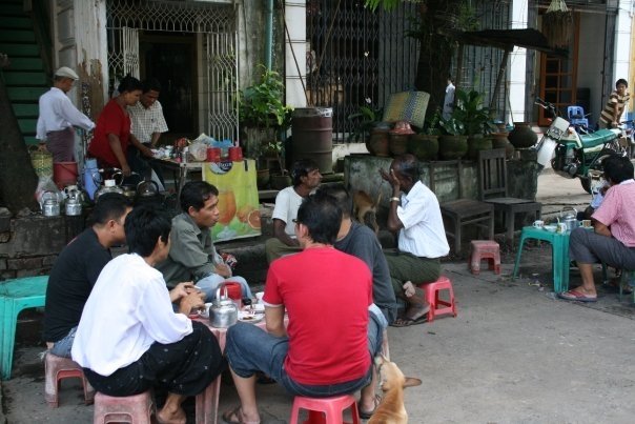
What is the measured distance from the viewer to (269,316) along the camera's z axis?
11.1 feet

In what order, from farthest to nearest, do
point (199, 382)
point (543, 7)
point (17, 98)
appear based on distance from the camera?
point (543, 7) → point (17, 98) → point (199, 382)

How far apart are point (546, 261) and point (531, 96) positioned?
661 centimetres

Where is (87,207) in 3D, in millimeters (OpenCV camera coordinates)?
(-2009, -37, 6184)

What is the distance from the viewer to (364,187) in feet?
27.1

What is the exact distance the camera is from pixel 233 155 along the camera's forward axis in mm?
7035

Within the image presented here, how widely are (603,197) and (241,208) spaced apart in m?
3.36

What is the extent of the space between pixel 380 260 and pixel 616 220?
2.57 meters

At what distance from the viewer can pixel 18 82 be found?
10.3 meters

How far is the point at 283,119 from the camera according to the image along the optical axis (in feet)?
31.6

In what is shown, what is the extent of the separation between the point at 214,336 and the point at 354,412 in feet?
2.75

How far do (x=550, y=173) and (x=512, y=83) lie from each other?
2.00 meters

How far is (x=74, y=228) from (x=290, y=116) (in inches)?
178

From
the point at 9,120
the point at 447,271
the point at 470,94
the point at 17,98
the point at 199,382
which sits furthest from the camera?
the point at 17,98

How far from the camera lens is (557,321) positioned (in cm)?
558

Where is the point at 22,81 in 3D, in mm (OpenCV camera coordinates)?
(-4325, -1912, 10367)

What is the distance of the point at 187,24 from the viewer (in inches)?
376

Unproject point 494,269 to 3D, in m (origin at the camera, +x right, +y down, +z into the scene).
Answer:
(1.76, 0.57, 7.02)

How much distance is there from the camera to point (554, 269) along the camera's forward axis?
6.26m

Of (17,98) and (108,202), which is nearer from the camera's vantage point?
(108,202)

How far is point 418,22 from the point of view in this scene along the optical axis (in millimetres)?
8734

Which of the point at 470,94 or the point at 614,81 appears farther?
the point at 614,81
